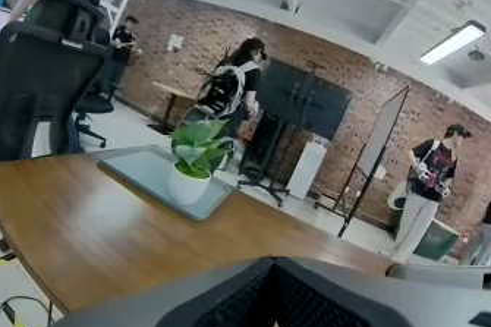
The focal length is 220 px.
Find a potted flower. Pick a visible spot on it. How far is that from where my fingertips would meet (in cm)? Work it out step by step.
Where the fingertips would meet: at (290, 244), depth ≈ 11.0 cm
Potted flower: at (200, 148), depth ≈ 49.3 cm
Forward = object depth - fingertip depth = 49.3 - 11.0 = 38.3 cm
Right of the fingertips ≈ -18.1 cm
Down from the fingertips ≈ -3.8 cm
Distance = √(forward² + right² + down²) = √(38.3² + (-18.1)² + (-3.8)²) = 42.5 cm
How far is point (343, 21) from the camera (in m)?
3.37
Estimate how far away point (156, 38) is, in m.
3.80
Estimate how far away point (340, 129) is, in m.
3.46
